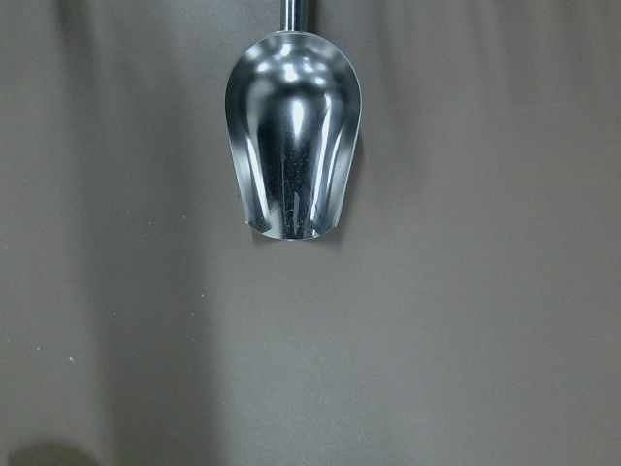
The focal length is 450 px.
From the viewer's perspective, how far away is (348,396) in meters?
0.357

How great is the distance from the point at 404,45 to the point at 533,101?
112 mm

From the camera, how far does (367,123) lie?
13.93 inches

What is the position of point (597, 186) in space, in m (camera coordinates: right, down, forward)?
(0.229, -0.036, 0.359)

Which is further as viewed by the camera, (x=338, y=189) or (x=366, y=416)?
(x=366, y=416)

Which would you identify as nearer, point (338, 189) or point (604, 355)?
point (338, 189)

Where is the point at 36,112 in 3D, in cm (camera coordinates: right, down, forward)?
(-21.3, -9.2, 34.6)

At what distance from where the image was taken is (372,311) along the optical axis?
35.6cm

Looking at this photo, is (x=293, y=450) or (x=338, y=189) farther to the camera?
(x=293, y=450)

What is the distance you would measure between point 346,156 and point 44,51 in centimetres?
24.8

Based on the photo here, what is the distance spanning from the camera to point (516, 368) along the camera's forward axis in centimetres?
36.0

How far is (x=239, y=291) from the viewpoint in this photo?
35.3 cm

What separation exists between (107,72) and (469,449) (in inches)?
16.24

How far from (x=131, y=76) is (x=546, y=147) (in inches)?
13.05

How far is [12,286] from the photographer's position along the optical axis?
347 mm

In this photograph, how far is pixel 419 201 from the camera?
355mm

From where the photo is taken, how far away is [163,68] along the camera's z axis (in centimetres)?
34.8

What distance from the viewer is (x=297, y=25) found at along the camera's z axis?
0.309 meters

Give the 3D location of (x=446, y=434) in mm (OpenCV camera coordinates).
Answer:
(108, 163, 359)

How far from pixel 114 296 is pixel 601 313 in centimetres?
38.8

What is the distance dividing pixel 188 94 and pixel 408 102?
17.2cm
